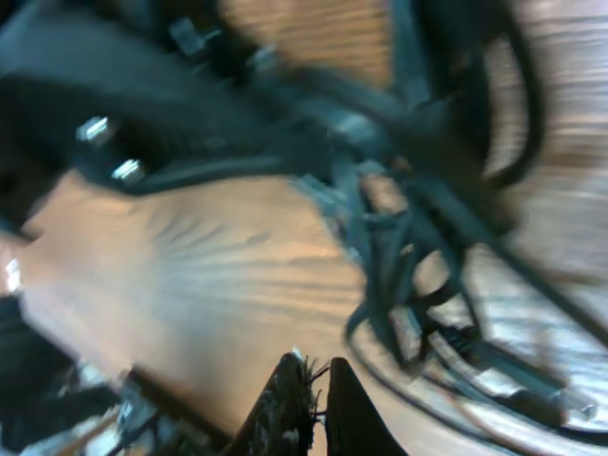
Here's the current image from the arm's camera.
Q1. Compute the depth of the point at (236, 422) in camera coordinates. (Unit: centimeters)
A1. 37.6 cm

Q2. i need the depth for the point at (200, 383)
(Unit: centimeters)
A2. 40.3 cm

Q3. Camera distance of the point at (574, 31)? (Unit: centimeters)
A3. 14.9 cm

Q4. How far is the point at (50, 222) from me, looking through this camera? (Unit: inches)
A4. 23.0 in

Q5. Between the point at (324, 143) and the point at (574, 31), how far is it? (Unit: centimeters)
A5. 11.8 cm

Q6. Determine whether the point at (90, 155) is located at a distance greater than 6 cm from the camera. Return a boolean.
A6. true

